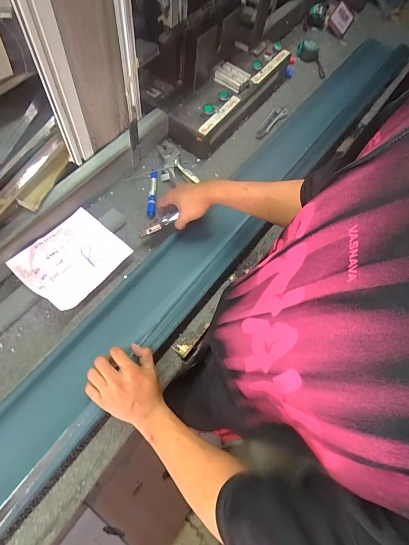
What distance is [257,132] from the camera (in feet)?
2.986

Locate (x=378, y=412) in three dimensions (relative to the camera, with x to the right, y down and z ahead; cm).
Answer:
(11.3, 9.1, 20.5)

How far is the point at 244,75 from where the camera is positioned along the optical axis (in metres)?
0.848

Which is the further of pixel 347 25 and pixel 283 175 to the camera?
pixel 347 25

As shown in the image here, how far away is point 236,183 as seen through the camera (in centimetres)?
61.1

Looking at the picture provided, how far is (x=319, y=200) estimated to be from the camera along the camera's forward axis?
1.075 feet

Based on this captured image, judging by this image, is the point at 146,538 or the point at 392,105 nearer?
the point at 392,105

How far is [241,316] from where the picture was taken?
427 millimetres

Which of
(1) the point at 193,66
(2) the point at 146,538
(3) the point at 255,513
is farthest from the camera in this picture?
(2) the point at 146,538

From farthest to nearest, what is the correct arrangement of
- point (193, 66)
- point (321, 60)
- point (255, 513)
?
point (321, 60)
point (193, 66)
point (255, 513)

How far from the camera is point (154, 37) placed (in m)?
0.827

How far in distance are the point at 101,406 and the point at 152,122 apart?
2.151ft

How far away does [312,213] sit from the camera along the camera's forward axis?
12.84 inches

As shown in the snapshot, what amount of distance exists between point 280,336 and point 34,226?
56.0 centimetres

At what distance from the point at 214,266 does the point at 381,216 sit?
1.473 ft

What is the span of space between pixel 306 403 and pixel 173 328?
1.265ft

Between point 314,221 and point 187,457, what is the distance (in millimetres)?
358

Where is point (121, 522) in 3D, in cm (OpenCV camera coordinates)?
(-32.5, 97.7, 123.6)

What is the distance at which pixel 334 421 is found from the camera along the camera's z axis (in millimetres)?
232

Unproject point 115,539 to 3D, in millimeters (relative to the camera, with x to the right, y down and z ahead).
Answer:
(-354, 1068, 1265)

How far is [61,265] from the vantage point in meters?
0.662

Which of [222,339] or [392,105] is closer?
[222,339]

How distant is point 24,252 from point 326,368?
2.024 feet
